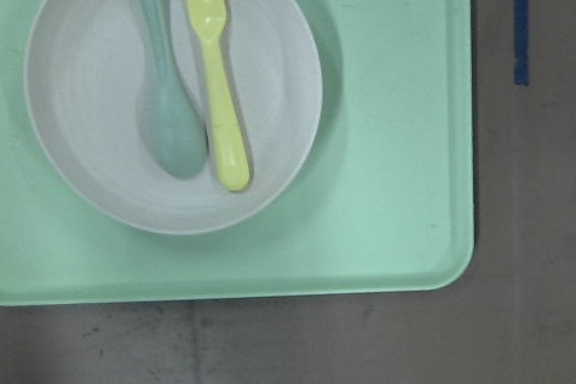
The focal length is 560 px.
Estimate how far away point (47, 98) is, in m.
0.381
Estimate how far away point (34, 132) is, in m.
0.400
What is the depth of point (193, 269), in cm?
42.0
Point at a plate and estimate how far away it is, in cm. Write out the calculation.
Position in the image: (87, 69)
Opposite edges: (26, 81), (321, 81)
Size in the image = 321 - 26 = 295 px
True size ≈ 19.5 cm
Distance = focal length · true size / size in the image = 560 · 19.5 / 295 = 37.0 cm
